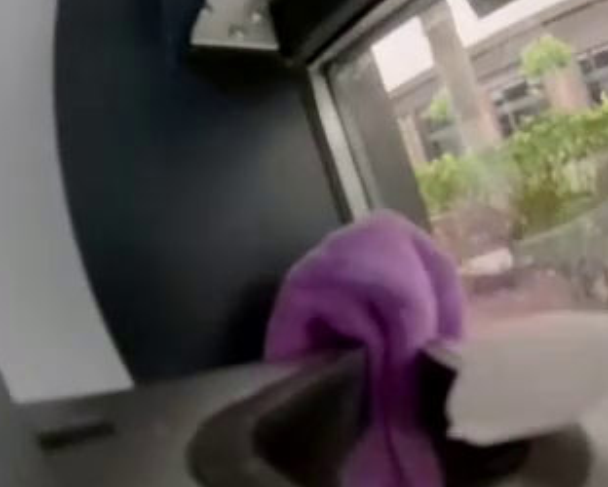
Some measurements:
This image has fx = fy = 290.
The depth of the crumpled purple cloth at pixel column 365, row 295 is 10.4 centimetres.
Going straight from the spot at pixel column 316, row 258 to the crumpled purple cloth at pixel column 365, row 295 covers 2.3 centimetres.
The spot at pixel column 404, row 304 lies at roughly 9.9 centimetres from the camera.
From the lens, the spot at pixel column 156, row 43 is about 10.4 centimetres away.
